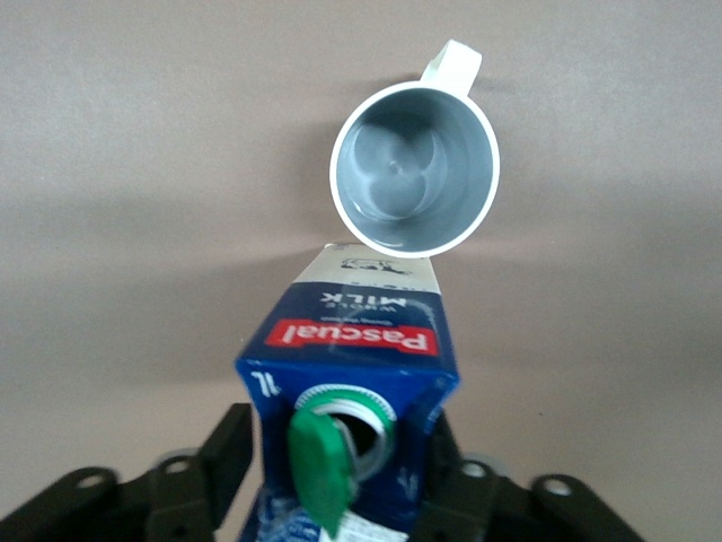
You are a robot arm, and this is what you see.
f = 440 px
[request] How far left or right of the fingertips is the milk near (352, 339)? (Unit: centimetres)
[reply] right 0.7 centimetres
[request] From this vantage point, how far off is the milk near (352, 339)? (Unit: centimetres)
[reply] 13.8 centimetres
[request] From the gripper's perspective, how far above or below its aim is the milk near (352, 339)? (Unit: centimetres)
[reply] up 4.4 centimetres
